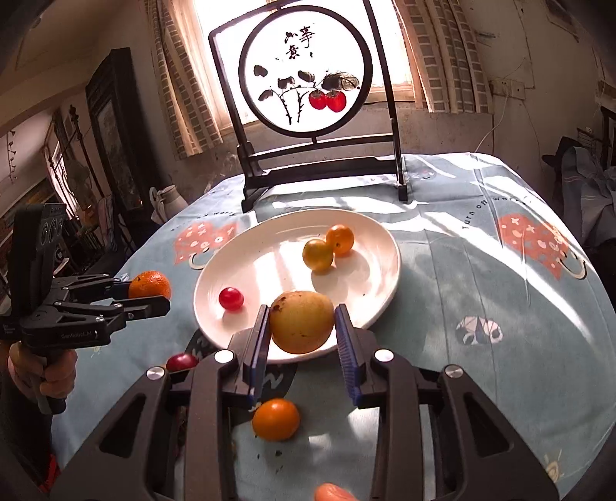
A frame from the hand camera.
What's the distance from my viewpoint to the point at 343,248?
11.7 inches

What's the distance from my viewpoint to the point at 380,357?
3.0 inches

What's the distance from my viewpoint to the point at 198,286?
11.2 inches

What's the distance from my viewpoint to the point at 473,370?
5.6 inches

